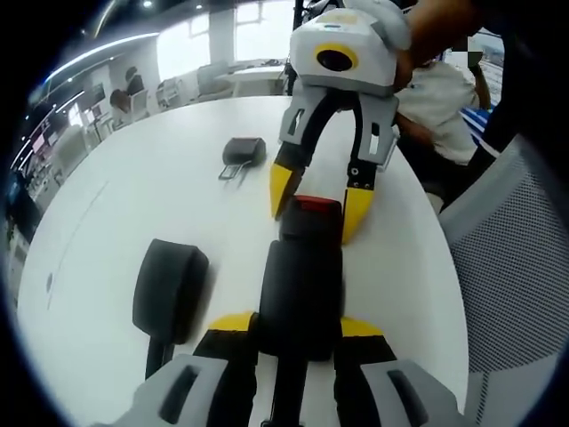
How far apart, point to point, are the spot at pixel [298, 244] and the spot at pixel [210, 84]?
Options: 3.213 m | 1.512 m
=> 3.213 m
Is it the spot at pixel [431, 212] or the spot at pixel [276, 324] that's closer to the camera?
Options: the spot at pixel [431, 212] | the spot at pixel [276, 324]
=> the spot at pixel [276, 324]
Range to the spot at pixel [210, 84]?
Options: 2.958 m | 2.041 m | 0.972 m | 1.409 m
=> 2.041 m
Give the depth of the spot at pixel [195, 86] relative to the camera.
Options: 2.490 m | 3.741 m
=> 2.490 m
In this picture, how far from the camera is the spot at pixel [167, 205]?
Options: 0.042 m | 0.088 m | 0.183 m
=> 0.183 m
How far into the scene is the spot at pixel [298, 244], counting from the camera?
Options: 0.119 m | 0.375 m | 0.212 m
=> 0.119 m
